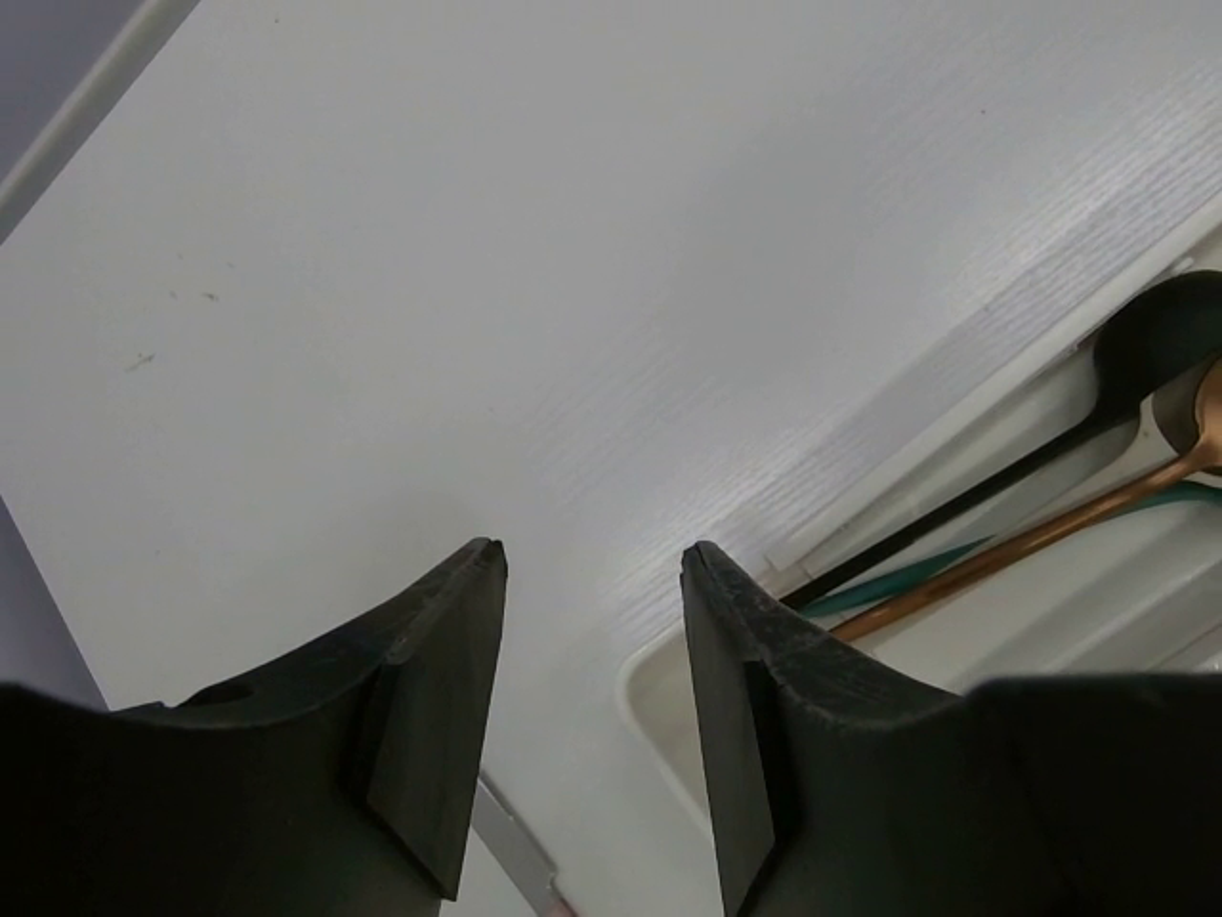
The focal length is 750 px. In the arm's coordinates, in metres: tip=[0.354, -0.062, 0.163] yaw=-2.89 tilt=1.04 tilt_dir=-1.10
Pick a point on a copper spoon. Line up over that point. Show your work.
Copper spoon: pixel (909, 600)
Where the gripper would land: (734, 551)
Offset right in the picture ≈ 0.061 m
Offset up in the picture ≈ -0.018 m
Picture right, in the arm's axes = (cos(yaw), sin(yaw)) = (cos(-2.89), sin(-2.89)) = (-0.969, -0.249)
Picture up, in the arm's axes = (-sin(yaw), cos(yaw)) = (0.249, -0.969)
Move = offset right * picture right + offset up * picture up = 0.061 * (-0.969, -0.249) + (-0.018) * (0.249, -0.969) = (-0.064, 0.002) m
Goal = tip + move = (0.354, -0.062) + (-0.064, 0.002) = (0.290, -0.060) m
Distance to move = sqrt((-0.064)^2 + 0.002^2) = 0.064 m
Lined up to begin with (within 0.02 m)? 0.064 >= 0.02, so no
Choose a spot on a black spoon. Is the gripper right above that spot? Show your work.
Black spoon: pixel (1169, 329)
Where the gripper would land: (734, 551)
Offset right in the picture ≈ 0.133 m
Offset up in the picture ≈ 0.060 m
Picture right, in the arm's axes = (cos(yaw), sin(yaw)) = (cos(-2.89), sin(-2.89)) = (-0.969, -0.249)
Picture up, in the arm's axes = (-sin(yaw), cos(yaw)) = (0.249, -0.969)
Move = offset right * picture right + offset up * picture up = 0.133 * (-0.969, -0.249) + 0.060 * (0.249, -0.969) = (-0.114, -0.091) m
Goal = tip + move = (0.354, -0.062) + (-0.114, -0.091) = (0.240, -0.153) m
Distance to move = sqrt((-0.114)^2 + (-0.091)^2) = 0.146 m
Lined up (within 0.02 m)? 0.146 >= 0.02, so no
